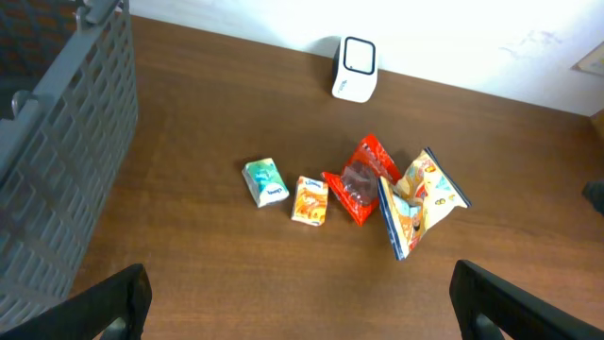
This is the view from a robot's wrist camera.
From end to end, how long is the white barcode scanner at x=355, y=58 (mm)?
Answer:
136 millimetres
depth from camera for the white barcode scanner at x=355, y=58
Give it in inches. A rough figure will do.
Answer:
26 inches
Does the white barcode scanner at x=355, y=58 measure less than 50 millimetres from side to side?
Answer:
no
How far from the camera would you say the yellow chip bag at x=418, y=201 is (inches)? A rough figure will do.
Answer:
20 inches
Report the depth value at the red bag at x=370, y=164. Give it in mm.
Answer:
569 millimetres
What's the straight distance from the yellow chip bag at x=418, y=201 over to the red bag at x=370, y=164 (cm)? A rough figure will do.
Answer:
11 centimetres
